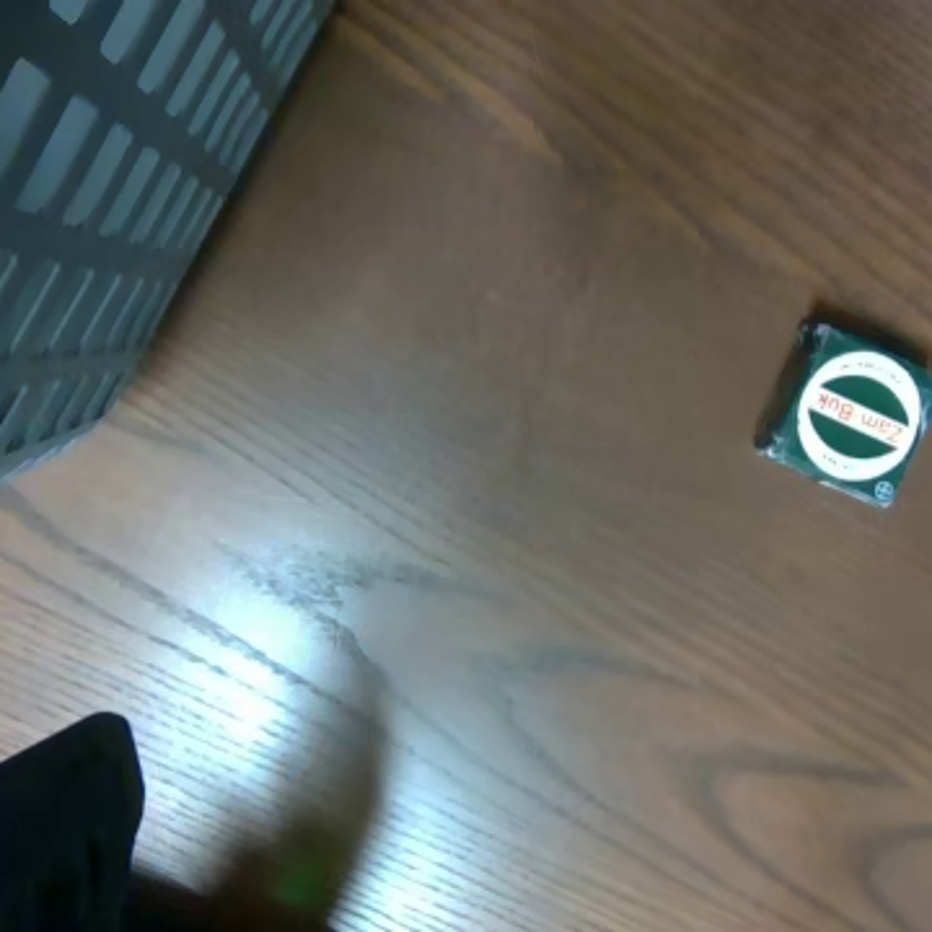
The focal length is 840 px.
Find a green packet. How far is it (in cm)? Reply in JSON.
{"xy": [847, 431], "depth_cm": 36.3}
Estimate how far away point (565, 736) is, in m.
0.40
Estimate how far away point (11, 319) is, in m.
0.21
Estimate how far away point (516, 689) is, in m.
0.39
